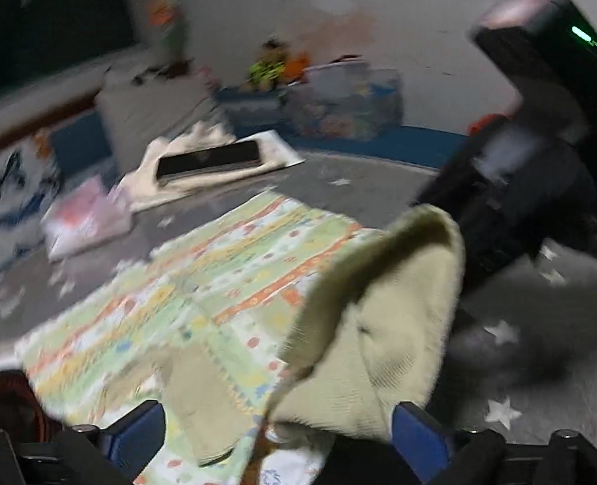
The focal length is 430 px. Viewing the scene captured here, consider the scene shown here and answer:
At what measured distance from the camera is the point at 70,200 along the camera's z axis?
50.1 centimetres

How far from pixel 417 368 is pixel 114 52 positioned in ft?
9.28

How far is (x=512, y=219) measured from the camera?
0.560ft

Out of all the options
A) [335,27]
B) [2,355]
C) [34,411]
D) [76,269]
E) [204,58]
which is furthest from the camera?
[204,58]

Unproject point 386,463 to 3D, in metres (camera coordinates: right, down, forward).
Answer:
(0.046, 0.111, 0.193)

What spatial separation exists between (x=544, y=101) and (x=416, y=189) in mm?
283

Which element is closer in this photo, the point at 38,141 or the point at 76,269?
the point at 76,269

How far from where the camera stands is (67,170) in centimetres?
165.0

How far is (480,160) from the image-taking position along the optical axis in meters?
0.24

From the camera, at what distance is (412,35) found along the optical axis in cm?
153.2

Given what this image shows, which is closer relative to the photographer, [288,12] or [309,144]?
[309,144]

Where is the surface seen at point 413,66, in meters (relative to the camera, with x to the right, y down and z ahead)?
(0.470, -0.734, 1.598)

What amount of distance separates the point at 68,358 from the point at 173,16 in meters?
2.70

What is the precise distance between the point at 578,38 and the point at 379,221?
0.29 meters

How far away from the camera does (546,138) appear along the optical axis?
187mm

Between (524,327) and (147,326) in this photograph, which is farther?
(147,326)

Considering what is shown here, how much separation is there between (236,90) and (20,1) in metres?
1.57

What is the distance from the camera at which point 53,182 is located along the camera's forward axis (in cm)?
156.6

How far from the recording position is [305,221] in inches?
16.46

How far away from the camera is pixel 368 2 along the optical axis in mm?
1580

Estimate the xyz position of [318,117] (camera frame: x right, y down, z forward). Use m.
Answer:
(0.085, -0.522, 1.722)

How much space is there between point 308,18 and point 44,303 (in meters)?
1.86

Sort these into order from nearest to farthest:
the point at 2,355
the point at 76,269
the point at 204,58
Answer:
the point at 2,355 → the point at 76,269 → the point at 204,58
